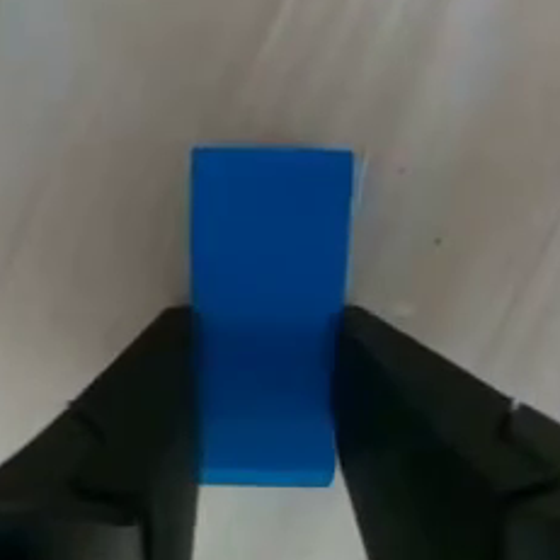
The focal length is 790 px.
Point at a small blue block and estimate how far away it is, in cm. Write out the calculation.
Location: (267, 190)
Opposite edges: (272, 149), (272, 483)
Size in pixels = 483 - 149 = 334 px
True size ≈ 4.3 cm
Distance = focal length · true size / size in pixels = 790 · 4.3 / 334 = 10.2 cm
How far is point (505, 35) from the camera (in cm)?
9.5
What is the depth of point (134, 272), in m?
0.102
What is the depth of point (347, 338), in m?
0.094
